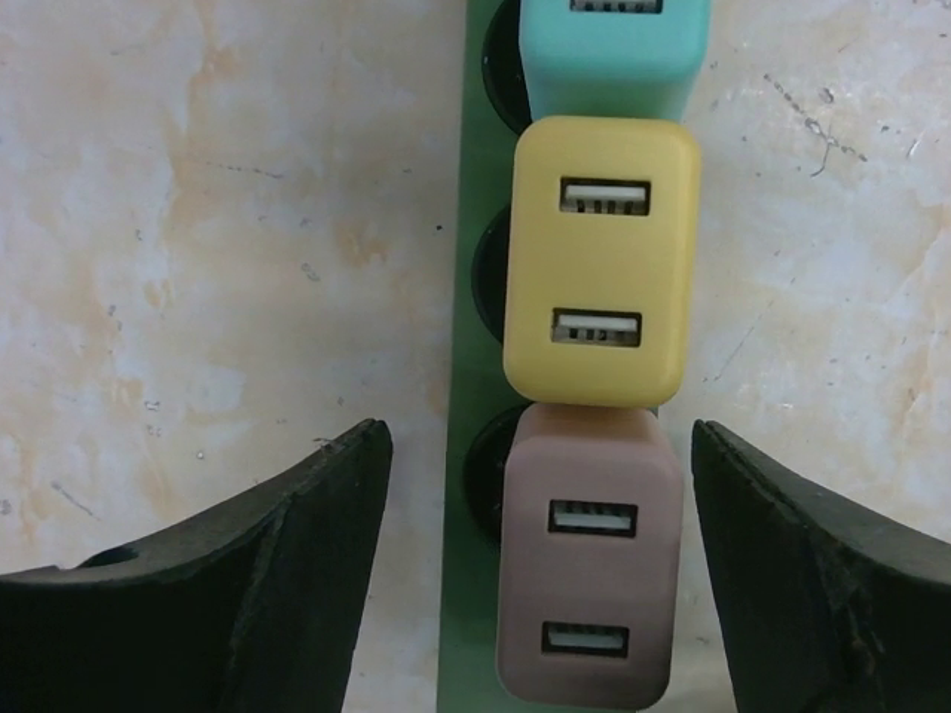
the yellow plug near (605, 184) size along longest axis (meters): 0.039
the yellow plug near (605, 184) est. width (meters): 0.025
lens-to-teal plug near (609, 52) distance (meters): 0.084
